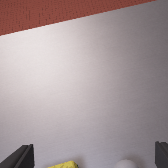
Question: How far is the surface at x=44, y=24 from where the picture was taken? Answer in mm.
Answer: 1589 millimeters.

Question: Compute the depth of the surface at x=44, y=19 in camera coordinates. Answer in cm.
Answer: 161.9 centimeters.

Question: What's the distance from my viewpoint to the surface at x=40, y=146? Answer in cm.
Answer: 33.2 centimeters.

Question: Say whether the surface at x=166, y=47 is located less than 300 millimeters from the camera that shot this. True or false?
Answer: False.

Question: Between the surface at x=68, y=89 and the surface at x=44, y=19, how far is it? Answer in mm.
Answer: 1388 millimeters.

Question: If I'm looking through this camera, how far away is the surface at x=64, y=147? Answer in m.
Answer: 0.324 meters.

